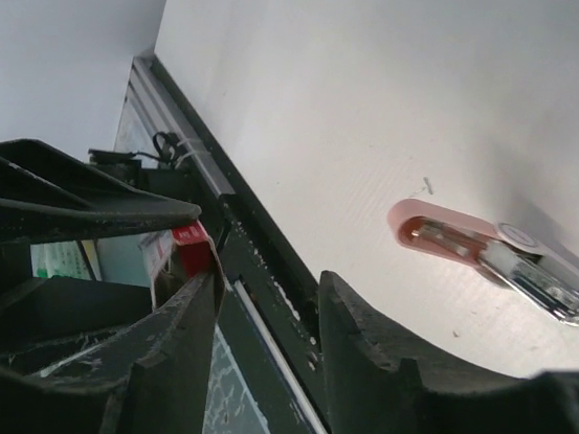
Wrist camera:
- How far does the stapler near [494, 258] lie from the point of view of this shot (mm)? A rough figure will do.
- approx. 239 millimeters
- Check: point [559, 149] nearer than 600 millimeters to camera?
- yep
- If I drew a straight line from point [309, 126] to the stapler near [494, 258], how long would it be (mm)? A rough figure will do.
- approx. 202 millimeters
